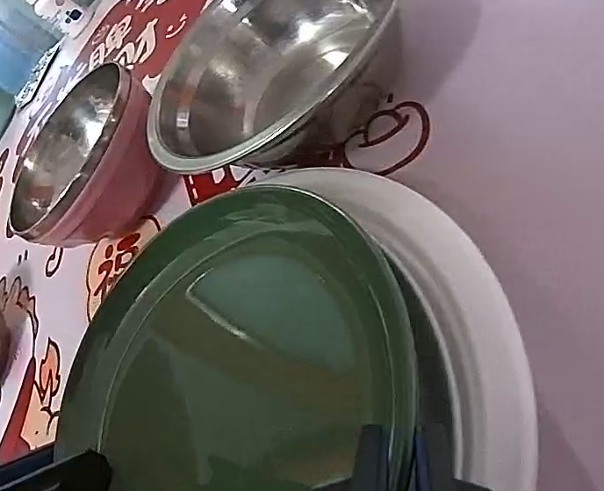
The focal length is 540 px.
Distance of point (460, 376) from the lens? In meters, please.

Approx. 0.144 meters

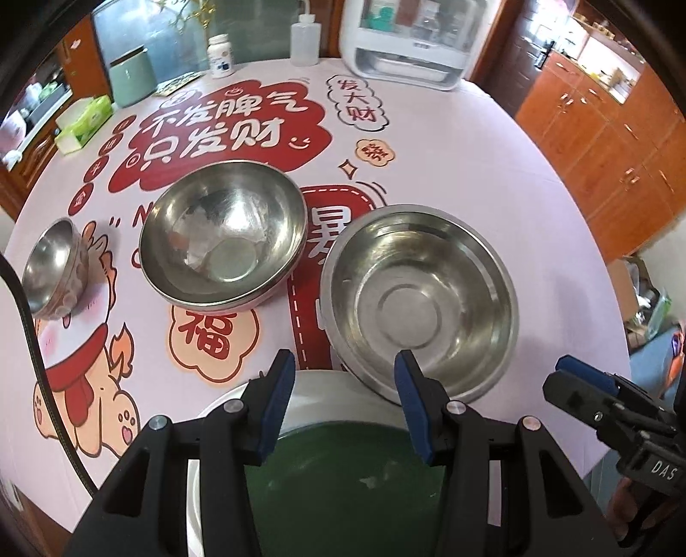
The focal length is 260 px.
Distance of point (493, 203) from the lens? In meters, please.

Approx. 0.287 meters

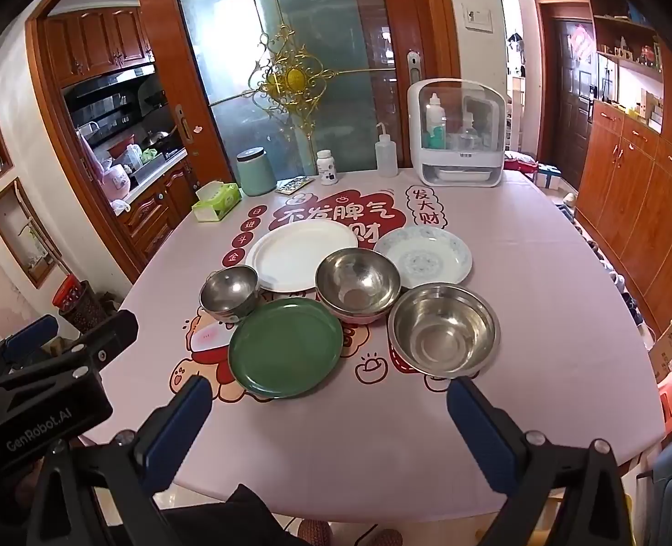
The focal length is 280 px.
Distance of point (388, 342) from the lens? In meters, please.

Approx. 0.391 meters

